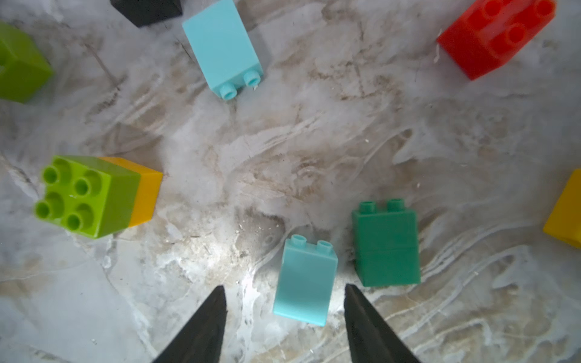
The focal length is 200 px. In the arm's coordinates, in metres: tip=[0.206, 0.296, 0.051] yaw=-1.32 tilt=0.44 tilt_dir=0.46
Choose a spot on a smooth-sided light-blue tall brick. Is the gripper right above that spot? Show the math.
Smooth-sided light-blue tall brick: pixel (303, 280)
Spot straight below the gripper: (291, 274)
Offset right in the image ≈ 0.007 m
Offset up in the image ≈ -0.003 m
Image right, in the arm's axes = (cos(yaw), sin(yaw)) = (cos(-1.32), sin(-1.32)) = (0.248, -0.969)
Image up, in the arm's axes = (-sin(yaw), cos(yaw)) = (0.969, 0.248)
Move = offset right · image right + offset up · image up = 0.007 · (0.248, -0.969) + (-0.003) · (0.969, 0.248) = (-0.001, -0.008) m
Goal = tip + move = (0.206, 0.296) + (-0.001, -0.008) = (0.205, 0.288) m
Length of the move = √((-0.001)² + (-0.008)²) = 0.008 m
Lined up (within 0.02 m)? 0.008 < 0.02, so yes
